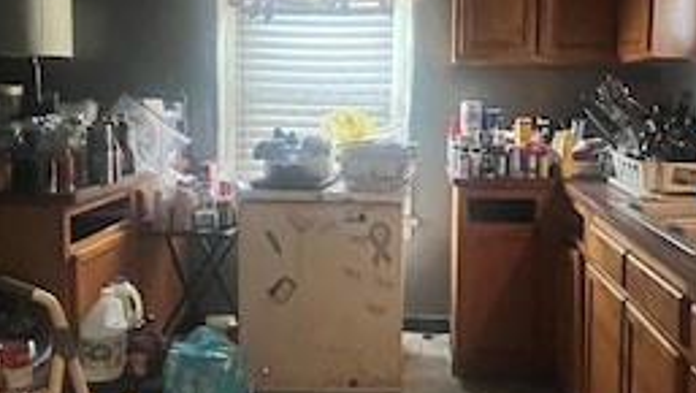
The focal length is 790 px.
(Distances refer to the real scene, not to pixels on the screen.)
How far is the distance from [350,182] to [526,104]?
106cm

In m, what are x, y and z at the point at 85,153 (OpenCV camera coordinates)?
(-0.98, -0.17, 3.09)

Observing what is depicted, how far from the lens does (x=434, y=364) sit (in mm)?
3676

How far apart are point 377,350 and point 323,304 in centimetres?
30

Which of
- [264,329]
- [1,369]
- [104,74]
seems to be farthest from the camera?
[104,74]

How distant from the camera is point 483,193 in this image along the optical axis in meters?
3.31

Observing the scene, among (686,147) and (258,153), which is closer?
(686,147)

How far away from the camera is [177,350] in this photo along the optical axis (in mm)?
2899

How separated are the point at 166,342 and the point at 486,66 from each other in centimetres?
192

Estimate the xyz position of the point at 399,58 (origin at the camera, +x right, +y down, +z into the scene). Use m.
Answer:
(0.27, -0.70, 3.92)

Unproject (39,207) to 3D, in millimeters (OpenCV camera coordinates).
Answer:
(-1029, 27, 2794)

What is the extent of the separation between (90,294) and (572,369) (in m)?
1.80

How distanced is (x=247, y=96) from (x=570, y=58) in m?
1.62

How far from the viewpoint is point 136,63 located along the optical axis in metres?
4.04

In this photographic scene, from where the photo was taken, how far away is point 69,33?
12.0ft

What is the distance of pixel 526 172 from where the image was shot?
3298 mm

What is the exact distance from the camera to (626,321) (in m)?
2.20

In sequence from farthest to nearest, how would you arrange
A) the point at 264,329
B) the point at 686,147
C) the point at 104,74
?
the point at 104,74 > the point at 264,329 > the point at 686,147

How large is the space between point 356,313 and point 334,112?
1109 mm

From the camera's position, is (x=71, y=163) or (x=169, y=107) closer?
(x=71, y=163)

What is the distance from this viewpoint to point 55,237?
2796mm

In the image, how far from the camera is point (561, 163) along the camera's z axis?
3.28m

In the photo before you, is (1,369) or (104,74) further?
(104,74)
